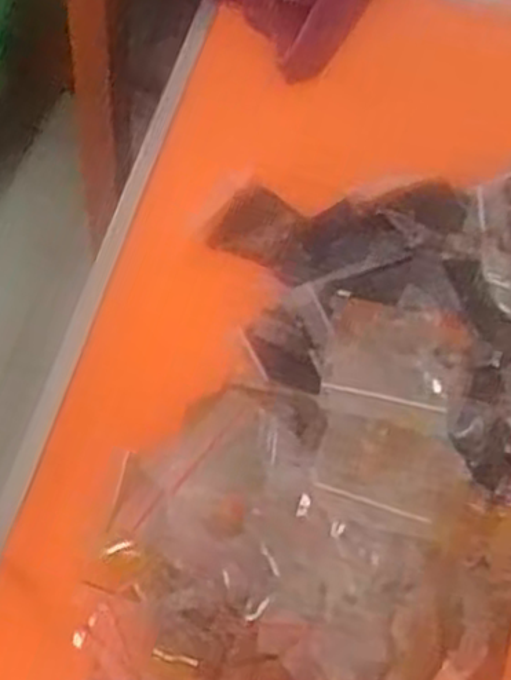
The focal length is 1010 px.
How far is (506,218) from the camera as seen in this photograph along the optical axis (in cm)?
67.0

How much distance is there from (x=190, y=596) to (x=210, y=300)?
0.671 ft

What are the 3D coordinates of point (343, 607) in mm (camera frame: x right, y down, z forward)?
(45, 139, 546)

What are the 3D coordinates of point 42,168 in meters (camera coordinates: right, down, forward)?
(-0.296, -0.237, 1.371)

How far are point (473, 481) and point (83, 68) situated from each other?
20.60 inches

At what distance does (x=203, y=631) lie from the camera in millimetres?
550

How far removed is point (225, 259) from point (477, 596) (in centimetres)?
25.6

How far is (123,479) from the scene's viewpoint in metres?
0.59

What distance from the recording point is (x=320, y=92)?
824 mm

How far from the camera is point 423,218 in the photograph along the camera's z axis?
25.64 inches

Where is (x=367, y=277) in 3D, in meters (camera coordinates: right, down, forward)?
(0.069, -0.039, 0.633)

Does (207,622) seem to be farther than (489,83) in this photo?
No

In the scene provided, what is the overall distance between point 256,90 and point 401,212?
0.762ft

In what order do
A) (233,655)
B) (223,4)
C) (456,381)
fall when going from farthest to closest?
(223,4)
(456,381)
(233,655)

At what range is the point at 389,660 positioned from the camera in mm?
557

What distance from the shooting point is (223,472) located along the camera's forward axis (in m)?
0.56

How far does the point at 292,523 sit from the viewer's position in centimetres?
54.7

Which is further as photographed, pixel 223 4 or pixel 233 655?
pixel 223 4

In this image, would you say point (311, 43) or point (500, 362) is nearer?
point (500, 362)

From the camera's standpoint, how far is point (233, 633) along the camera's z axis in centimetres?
54.7

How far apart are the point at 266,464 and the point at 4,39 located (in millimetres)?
947

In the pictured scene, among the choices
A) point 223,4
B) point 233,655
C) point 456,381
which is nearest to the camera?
point 233,655

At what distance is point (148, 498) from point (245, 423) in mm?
69
